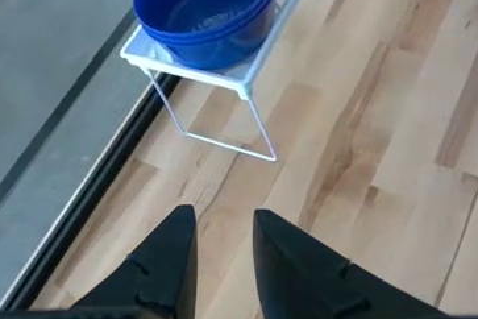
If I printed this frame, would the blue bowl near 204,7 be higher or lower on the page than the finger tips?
Higher.
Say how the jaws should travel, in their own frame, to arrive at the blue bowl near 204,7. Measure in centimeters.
Right: 0.3 centimeters, up: 4.6 centimeters, forward: 31.5 centimeters.
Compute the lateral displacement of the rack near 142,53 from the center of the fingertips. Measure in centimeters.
Left: 5.4 centimeters.
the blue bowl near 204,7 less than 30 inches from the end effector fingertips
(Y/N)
Y.
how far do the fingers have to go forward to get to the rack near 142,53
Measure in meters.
0.303 meters.
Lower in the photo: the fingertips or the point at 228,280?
The point at 228,280.
